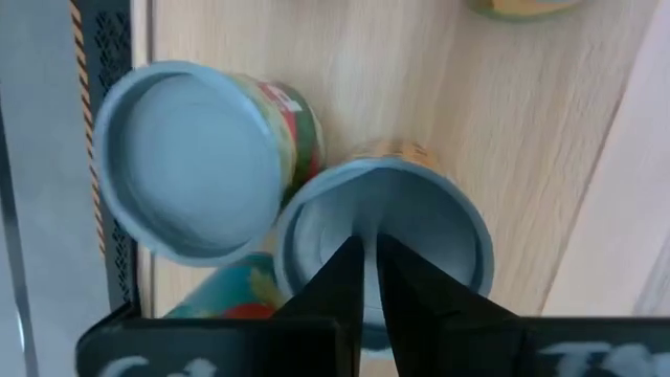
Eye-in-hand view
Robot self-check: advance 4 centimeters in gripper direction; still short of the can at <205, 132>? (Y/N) N
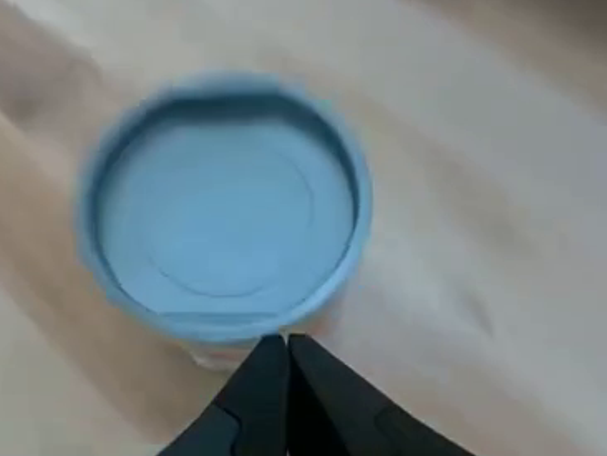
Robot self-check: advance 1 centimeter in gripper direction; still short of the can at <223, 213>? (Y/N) Y
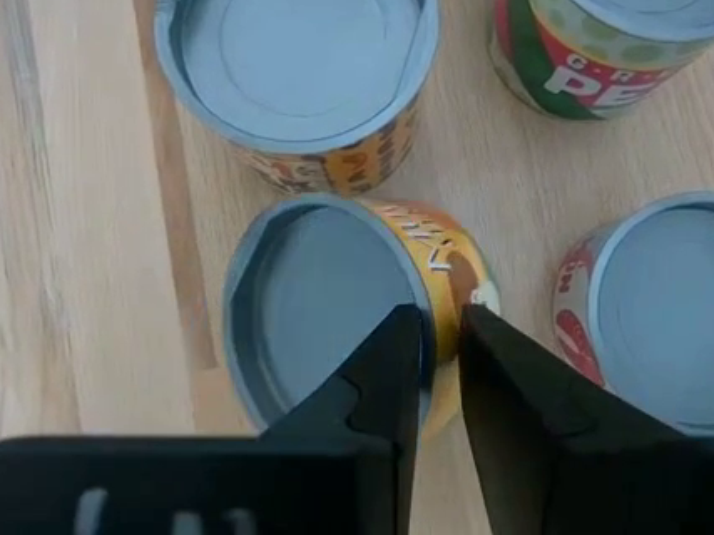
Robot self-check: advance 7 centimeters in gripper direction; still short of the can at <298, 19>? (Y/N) N
